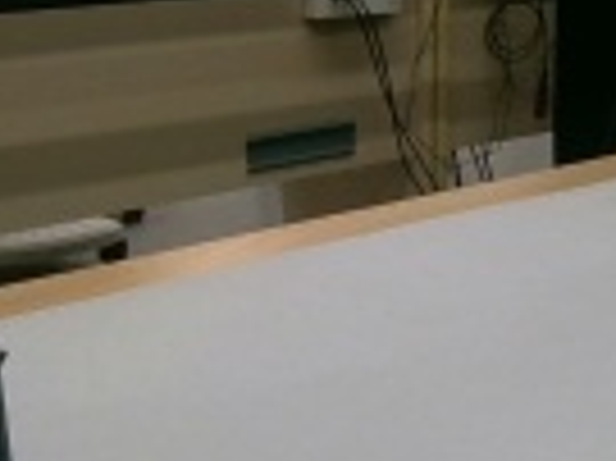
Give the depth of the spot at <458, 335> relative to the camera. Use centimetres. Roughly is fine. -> 42
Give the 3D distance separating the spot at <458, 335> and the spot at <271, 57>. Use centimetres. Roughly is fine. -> 127
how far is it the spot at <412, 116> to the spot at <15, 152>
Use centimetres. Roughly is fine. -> 69
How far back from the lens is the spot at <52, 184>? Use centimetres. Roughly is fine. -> 154
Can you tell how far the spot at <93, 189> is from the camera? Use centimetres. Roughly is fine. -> 157
